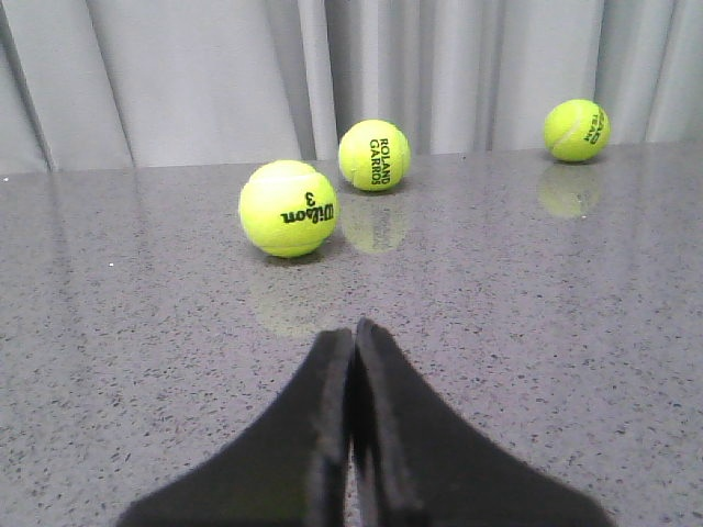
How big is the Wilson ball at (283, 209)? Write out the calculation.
Actual span ≈ 6.7 cm
Opposite edges: (238, 209), (338, 209)
Span in the image = 338 − 238 = 100 px
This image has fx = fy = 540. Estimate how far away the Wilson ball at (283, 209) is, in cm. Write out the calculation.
Depth = focal length × actual span / span in the image = 540 × 6.7 / 100 = 36.2 cm
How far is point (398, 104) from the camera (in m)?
0.645
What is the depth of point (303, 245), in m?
0.362
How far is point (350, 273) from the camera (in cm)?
35.6
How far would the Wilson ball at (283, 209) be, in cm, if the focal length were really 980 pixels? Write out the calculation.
Depth = focal length × actual span / span in the image = 980 × 6.7 / 100 = 65.7 cm
